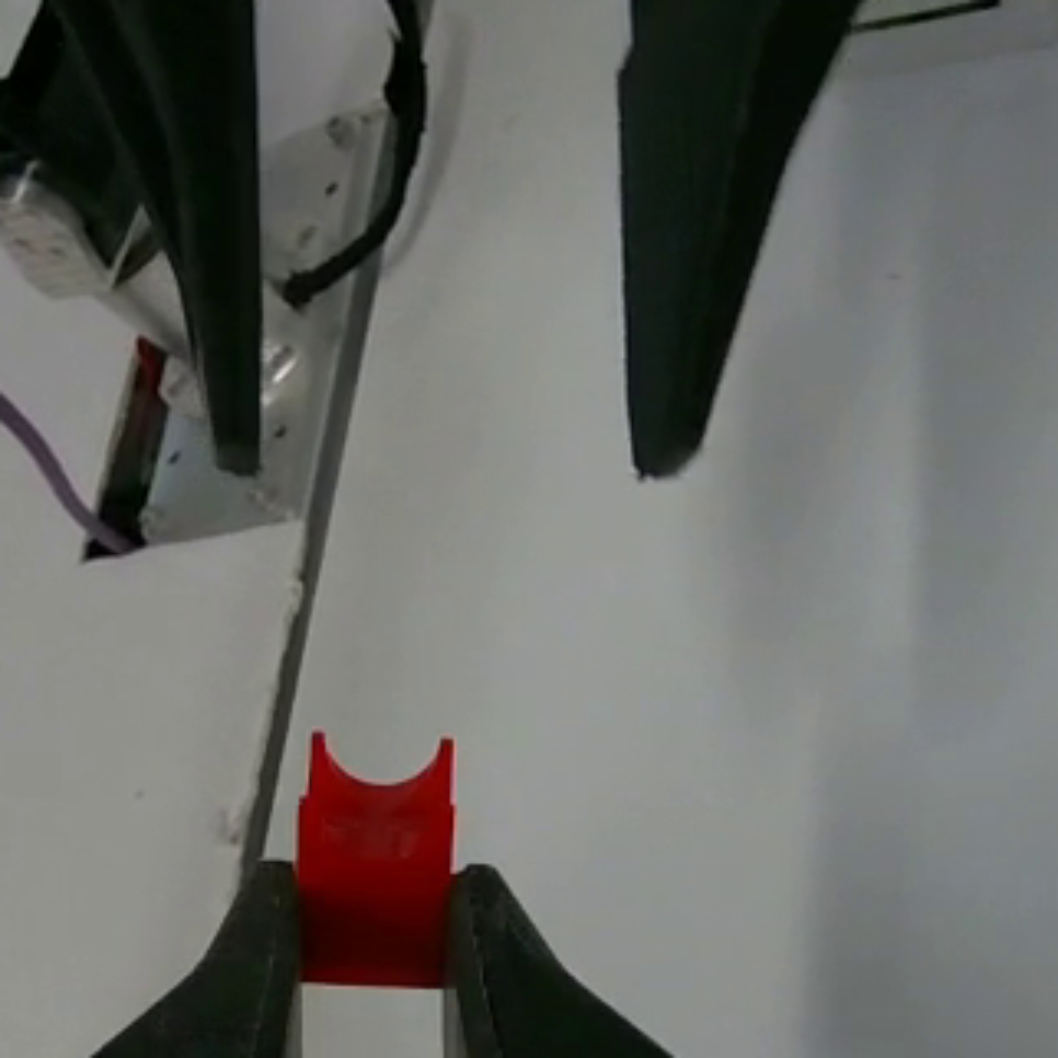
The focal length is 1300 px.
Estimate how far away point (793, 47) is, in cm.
14.4
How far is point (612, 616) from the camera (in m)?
0.407
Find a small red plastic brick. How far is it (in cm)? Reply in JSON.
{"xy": [372, 839], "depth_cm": 13.4}
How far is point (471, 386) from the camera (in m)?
0.479
